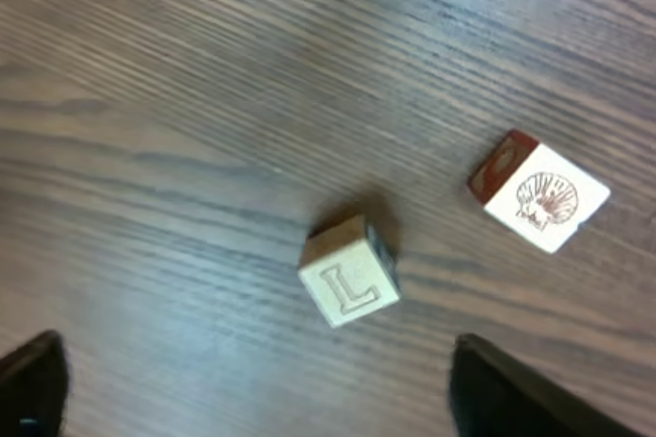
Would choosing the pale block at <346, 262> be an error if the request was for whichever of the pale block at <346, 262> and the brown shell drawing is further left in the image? no
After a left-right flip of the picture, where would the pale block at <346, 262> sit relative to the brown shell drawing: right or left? right
